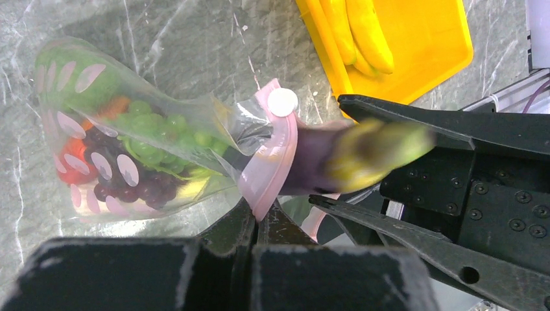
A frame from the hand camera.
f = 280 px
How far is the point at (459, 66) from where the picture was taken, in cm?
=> 45.4 centimeters
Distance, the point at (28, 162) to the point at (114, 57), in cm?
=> 16.1 centimeters
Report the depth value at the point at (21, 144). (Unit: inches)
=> 12.8 inches
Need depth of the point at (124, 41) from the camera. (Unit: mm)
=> 342 millimeters
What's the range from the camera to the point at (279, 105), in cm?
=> 16.0 centimeters
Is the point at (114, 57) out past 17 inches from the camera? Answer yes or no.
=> no
